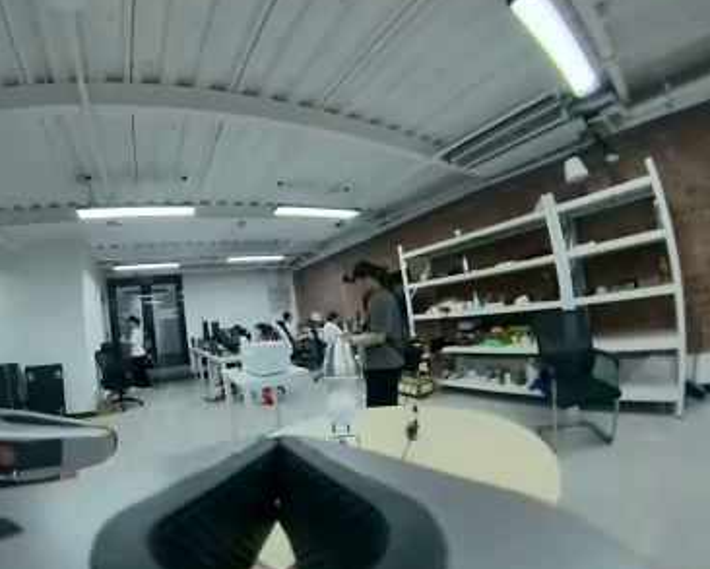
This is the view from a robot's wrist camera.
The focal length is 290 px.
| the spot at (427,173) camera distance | 373 centimetres. |
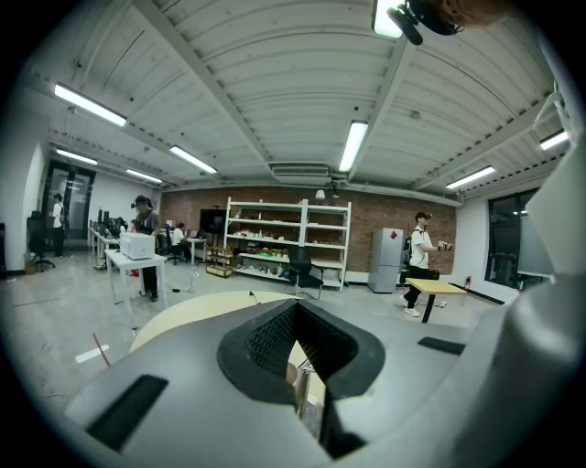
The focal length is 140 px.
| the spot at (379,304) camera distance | 223 centimetres. |
